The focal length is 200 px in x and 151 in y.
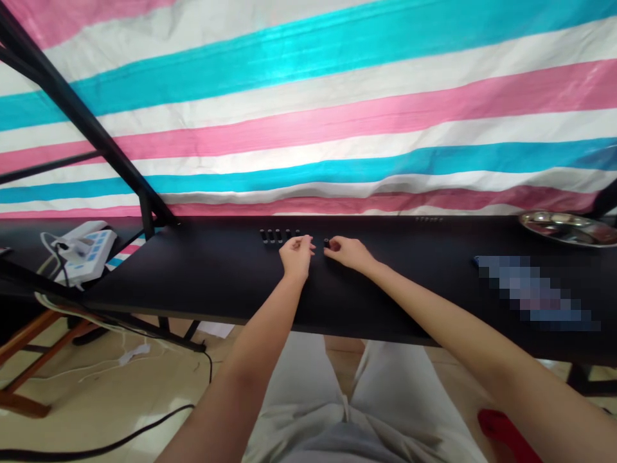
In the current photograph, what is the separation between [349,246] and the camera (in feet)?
1.302

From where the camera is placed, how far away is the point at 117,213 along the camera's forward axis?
0.697 m

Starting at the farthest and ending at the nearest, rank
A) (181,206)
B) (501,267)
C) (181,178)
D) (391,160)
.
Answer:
(181,206)
(181,178)
(391,160)
(501,267)

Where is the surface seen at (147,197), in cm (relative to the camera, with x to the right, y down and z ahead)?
(-48.5, -13.4, 56.5)

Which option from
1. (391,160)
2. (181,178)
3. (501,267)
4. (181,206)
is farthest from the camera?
(181,206)

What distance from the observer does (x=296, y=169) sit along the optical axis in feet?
1.612

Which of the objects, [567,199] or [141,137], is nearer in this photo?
[141,137]

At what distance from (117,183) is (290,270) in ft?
2.150

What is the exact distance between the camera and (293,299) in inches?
13.24

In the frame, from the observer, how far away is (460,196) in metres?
0.540

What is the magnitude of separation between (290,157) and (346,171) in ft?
0.455

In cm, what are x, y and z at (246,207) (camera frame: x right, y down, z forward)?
(-18.8, -9.6, 59.6)

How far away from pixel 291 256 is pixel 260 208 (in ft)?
0.973

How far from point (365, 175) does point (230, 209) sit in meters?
0.401

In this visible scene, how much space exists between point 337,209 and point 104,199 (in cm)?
82.7

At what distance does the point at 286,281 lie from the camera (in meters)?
0.349

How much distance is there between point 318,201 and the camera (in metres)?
0.575

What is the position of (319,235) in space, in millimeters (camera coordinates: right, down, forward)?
(35, 19, 743)

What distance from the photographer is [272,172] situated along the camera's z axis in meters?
0.497

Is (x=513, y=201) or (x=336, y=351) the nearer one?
(x=513, y=201)

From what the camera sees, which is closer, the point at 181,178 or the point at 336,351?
the point at 181,178

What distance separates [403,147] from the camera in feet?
1.433

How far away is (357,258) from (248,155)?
0.369m
